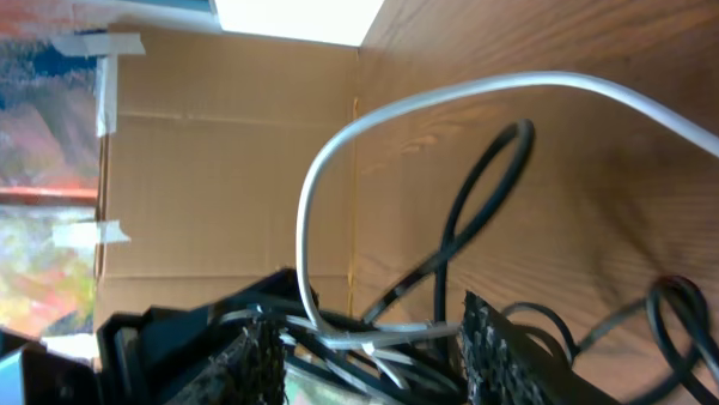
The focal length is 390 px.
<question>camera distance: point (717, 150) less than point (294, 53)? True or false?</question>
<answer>True</answer>
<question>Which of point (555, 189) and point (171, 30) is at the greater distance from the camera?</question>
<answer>point (171, 30)</answer>
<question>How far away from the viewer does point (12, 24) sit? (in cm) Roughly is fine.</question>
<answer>88</answer>
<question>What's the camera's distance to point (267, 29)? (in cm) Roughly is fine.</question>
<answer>98</answer>
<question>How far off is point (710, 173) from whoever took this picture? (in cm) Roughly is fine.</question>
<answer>19</answer>
